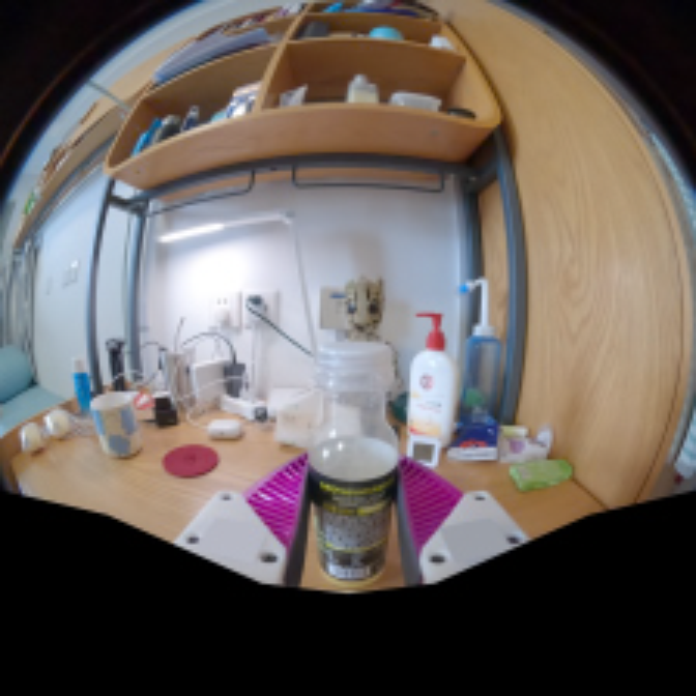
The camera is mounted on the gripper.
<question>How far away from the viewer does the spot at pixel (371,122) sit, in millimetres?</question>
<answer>Approximately 329 mm.</answer>
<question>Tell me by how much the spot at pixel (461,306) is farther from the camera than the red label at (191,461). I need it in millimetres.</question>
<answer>Approximately 270 mm.</answer>
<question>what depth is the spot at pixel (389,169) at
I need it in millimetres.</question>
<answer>Approximately 443 mm.</answer>
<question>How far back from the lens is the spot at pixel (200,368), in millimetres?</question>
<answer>Approximately 478 mm.</answer>
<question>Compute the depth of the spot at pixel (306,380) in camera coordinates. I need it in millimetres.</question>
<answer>Approximately 620 mm.</answer>
